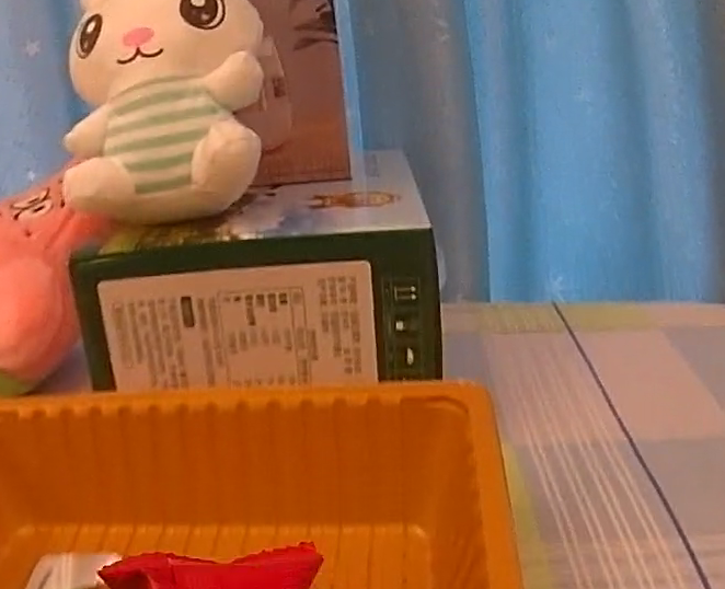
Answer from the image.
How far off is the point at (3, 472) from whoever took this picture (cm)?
I'd say 38.9 cm.
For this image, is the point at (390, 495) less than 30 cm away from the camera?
no
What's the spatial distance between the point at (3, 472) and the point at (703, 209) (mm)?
Best guess: 598 mm.
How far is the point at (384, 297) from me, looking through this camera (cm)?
I'd estimate 44.7 cm.
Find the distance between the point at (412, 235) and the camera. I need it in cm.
The depth is 43.7 cm.
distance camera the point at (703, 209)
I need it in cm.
68.6 cm from the camera.
